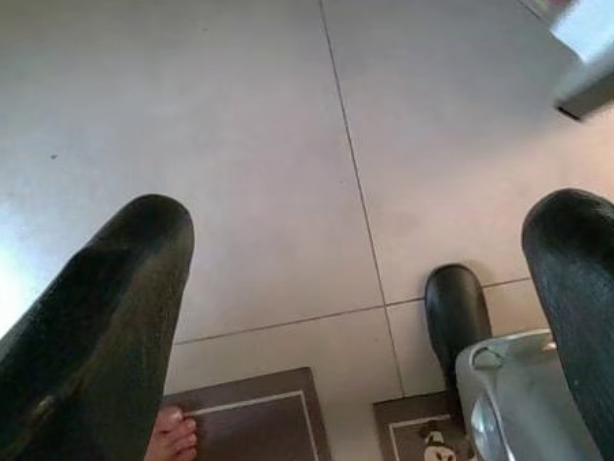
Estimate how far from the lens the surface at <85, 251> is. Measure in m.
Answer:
0.081m
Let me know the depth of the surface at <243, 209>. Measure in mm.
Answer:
678mm
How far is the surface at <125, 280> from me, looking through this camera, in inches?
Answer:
3.0in
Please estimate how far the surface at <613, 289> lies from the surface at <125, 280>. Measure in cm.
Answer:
6.5cm
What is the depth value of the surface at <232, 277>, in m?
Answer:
0.683m
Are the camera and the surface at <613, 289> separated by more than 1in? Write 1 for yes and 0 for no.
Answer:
1
